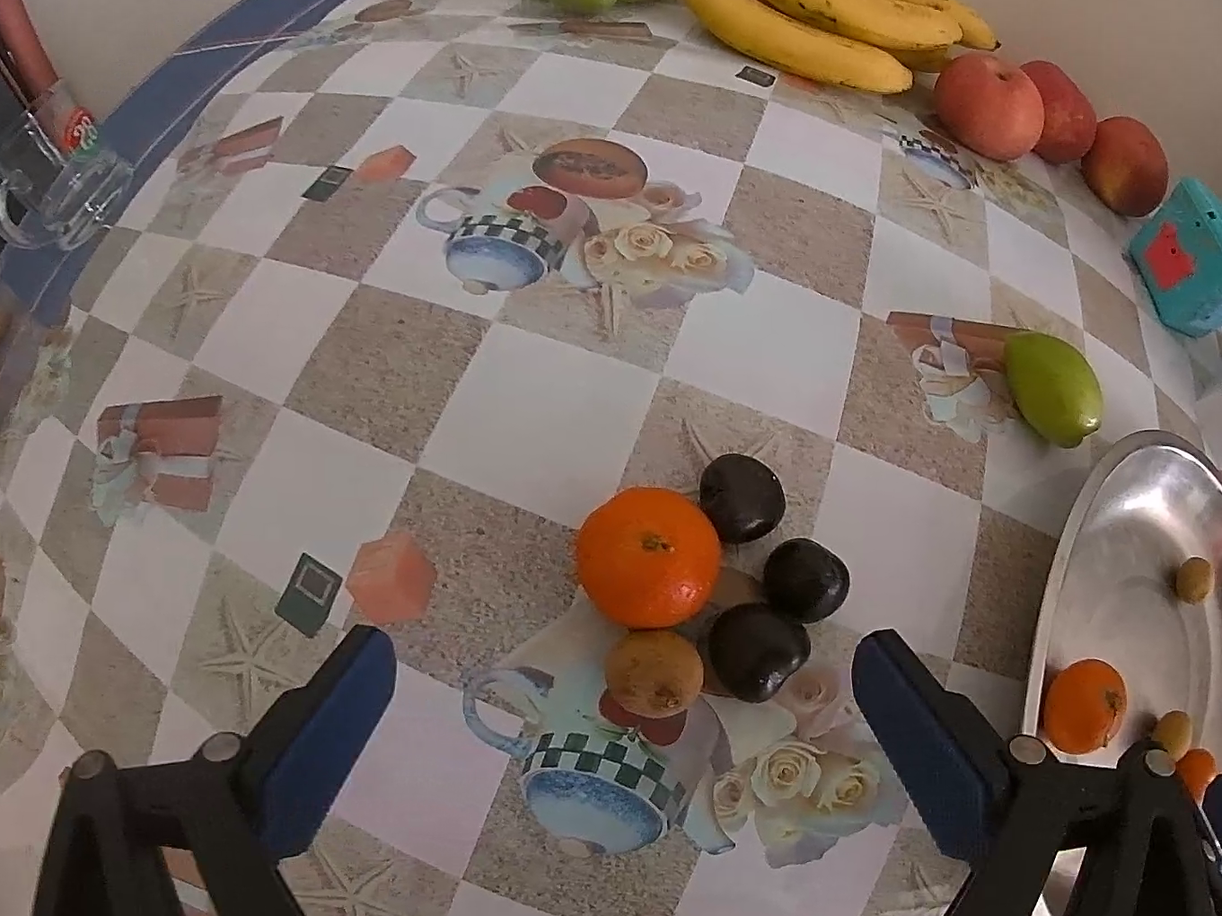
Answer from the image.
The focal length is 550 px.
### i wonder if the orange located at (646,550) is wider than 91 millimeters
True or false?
False.

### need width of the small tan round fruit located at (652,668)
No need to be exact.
26 millimeters.

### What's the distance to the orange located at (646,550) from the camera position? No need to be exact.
138 millimeters.

